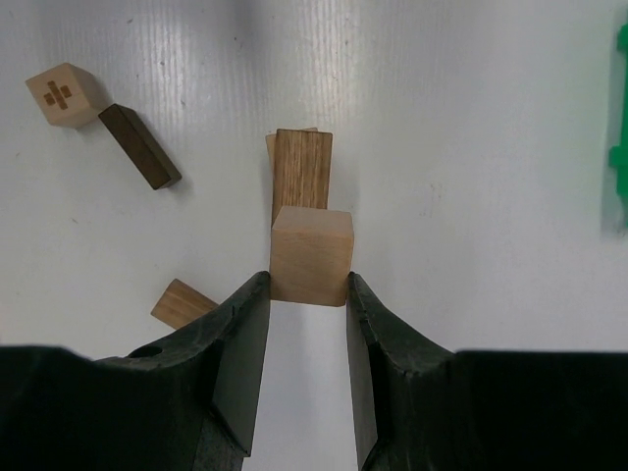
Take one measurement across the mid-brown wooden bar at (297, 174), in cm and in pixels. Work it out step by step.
True size ≈ 3.0 cm
Edge pixels: (273, 176), (329, 172)
Size in the image = √((329 - 273)² + (176 - 172)²) = 56 px
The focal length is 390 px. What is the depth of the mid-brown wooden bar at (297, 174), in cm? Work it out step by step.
Depth = focal length × true size / size in the image = 390 × 3.0 / 56 = 20.9 cm
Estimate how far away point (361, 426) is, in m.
0.094
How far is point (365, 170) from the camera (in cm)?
29.8
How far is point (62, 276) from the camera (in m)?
0.294
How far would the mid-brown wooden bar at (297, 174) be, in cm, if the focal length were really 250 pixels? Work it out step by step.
Depth = focal length × true size / size in the image = 250 × 3.0 / 56 = 13.4 cm
